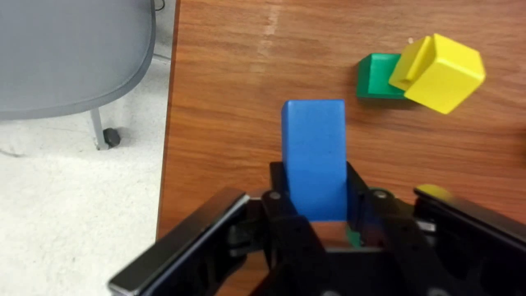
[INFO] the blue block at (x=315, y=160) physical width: 3 centimetres.
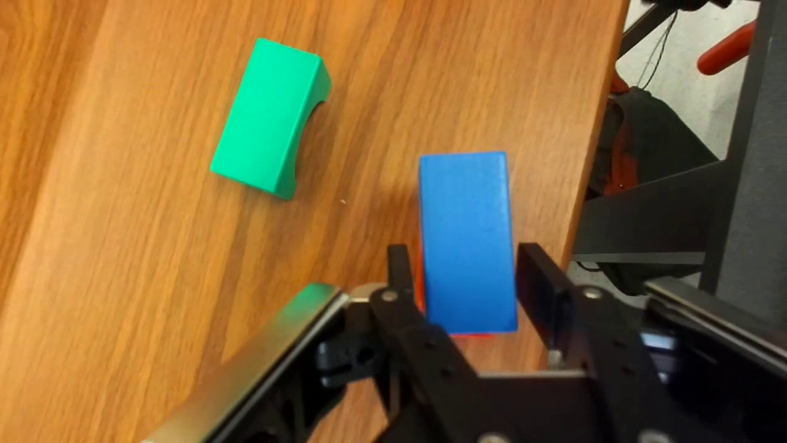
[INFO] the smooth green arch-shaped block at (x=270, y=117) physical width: 3 centimetres.
